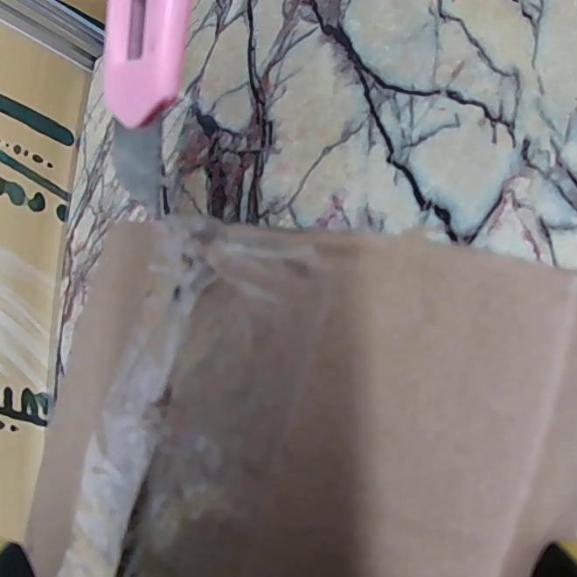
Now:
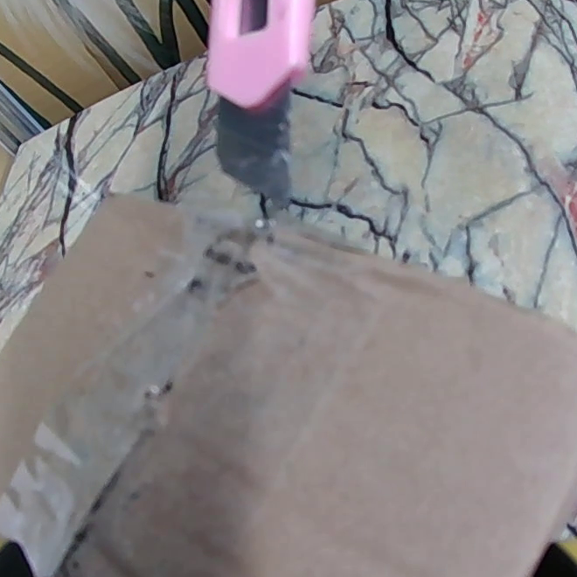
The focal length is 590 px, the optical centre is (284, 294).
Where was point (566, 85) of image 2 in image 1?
out of view
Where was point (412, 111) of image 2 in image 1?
out of view
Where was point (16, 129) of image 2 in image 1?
[88, 46]
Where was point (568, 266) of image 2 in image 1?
out of view
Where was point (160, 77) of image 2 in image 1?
out of view
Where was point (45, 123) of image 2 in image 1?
hidden
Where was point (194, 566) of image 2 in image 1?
moved
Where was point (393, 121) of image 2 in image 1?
out of view
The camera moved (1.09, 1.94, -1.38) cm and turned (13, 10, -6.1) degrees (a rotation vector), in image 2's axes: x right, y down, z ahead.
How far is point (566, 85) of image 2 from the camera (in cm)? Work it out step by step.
In image 1: out of view, so can't triangulate
Depth: about 31.6 cm
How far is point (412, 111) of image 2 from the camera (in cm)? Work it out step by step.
In image 1: out of view, so can't triangulate
Depth: about 35.8 cm
